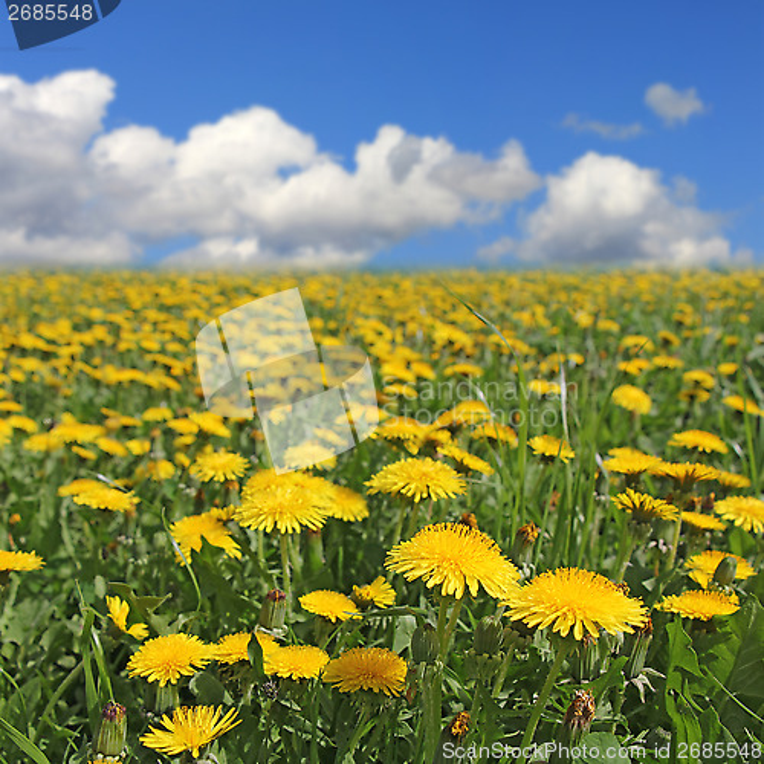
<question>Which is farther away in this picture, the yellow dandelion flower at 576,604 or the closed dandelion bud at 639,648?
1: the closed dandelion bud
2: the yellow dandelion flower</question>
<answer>1: the closed dandelion bud</answer>
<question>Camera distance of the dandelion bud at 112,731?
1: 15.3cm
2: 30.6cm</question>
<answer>2: 30.6cm</answer>
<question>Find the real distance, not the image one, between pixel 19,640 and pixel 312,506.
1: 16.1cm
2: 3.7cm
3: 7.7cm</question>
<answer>1: 16.1cm</answer>
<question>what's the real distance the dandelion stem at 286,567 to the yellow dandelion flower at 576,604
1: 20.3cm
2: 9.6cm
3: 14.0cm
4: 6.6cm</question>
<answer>3: 14.0cm</answer>
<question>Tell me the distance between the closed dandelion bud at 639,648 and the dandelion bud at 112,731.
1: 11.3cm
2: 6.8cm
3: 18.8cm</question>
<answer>3: 18.8cm</answer>
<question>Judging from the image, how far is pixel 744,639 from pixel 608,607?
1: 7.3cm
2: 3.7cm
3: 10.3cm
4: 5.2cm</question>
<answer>3: 10.3cm</answer>
